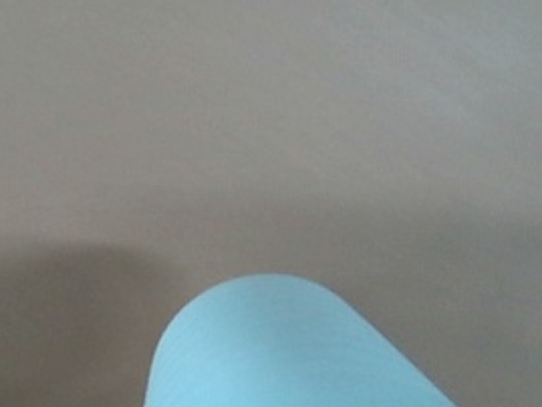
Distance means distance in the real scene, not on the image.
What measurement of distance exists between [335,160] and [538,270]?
9.2cm

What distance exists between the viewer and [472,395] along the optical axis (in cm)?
30.3

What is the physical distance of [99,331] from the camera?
262 millimetres

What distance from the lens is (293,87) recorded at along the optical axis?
0.883 ft

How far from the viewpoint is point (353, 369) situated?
0.145 metres

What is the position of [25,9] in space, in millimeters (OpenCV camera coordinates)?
(-78, -61, 242)

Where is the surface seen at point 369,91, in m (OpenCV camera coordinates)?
(0.033, -0.038, 0.277)

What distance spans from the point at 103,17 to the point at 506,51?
0.142 metres

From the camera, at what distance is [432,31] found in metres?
0.280

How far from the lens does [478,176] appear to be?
0.292 metres

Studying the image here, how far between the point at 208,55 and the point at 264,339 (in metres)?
0.126

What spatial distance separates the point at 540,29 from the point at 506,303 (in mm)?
100

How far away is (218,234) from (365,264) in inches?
2.18

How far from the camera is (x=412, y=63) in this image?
27.9 centimetres

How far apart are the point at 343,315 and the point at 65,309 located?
108 millimetres

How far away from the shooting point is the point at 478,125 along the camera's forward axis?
0.949ft

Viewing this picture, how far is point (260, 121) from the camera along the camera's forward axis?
268 millimetres

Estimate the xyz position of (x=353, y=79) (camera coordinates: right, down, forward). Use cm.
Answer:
(2.8, -4.2, 27.4)
